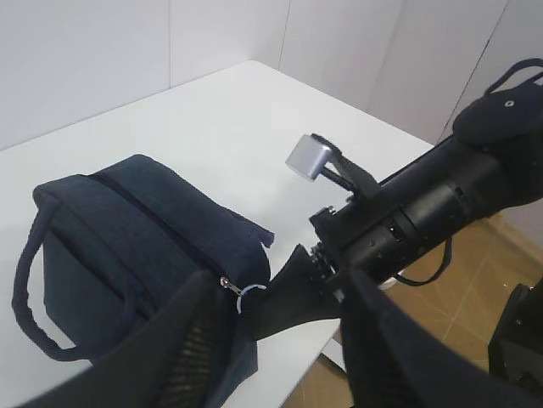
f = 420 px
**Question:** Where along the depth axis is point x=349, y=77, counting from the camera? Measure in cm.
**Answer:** 160.3

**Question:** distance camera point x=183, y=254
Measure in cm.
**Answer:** 32.8

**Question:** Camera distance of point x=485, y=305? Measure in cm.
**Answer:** 149.9

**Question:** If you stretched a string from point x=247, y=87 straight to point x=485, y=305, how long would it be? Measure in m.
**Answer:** 1.181

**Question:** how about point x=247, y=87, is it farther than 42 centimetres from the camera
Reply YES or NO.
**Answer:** YES

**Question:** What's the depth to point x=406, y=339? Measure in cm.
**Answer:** 8.2

